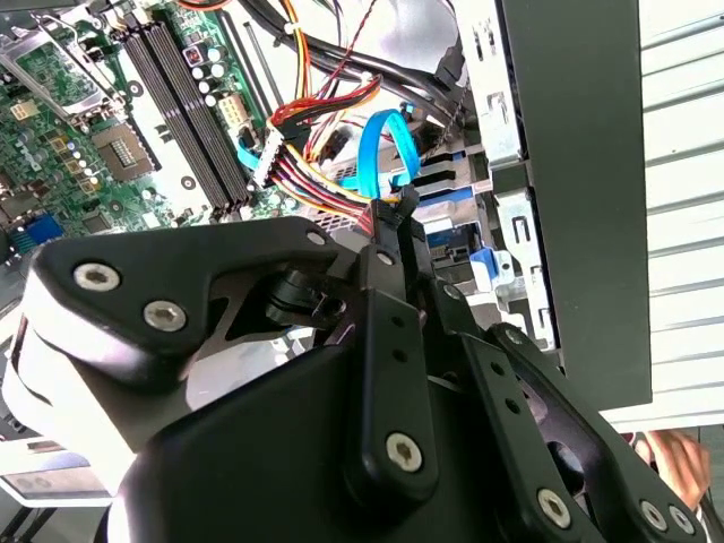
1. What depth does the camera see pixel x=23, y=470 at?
approximately 0.326 m
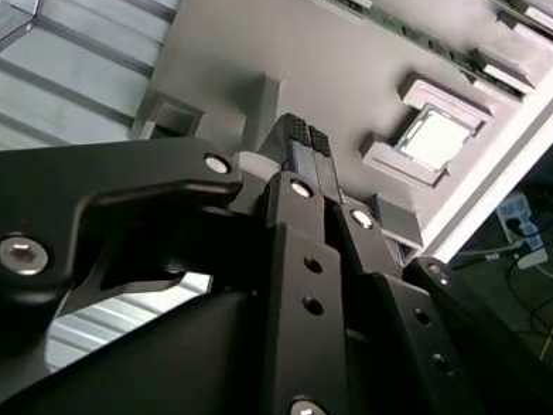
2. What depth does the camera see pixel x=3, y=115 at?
approximately 0.374 m
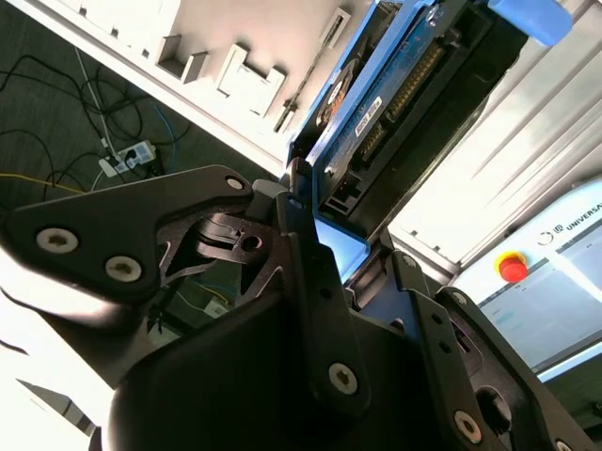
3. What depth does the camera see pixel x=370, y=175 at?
approximately 0.132 m
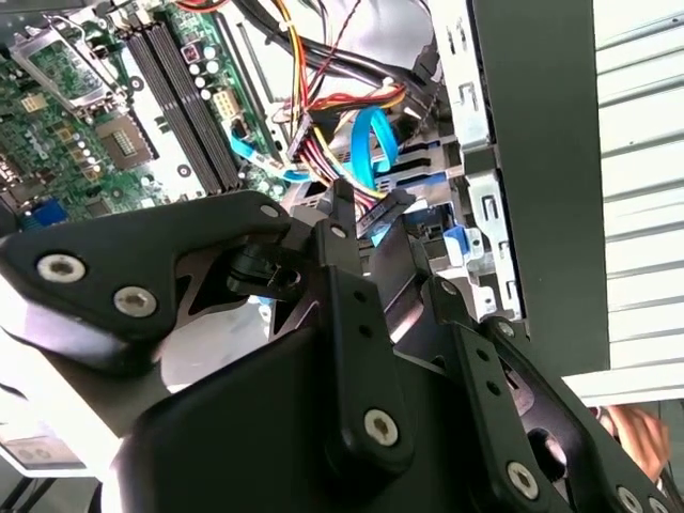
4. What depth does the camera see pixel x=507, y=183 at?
approximately 0.171 m
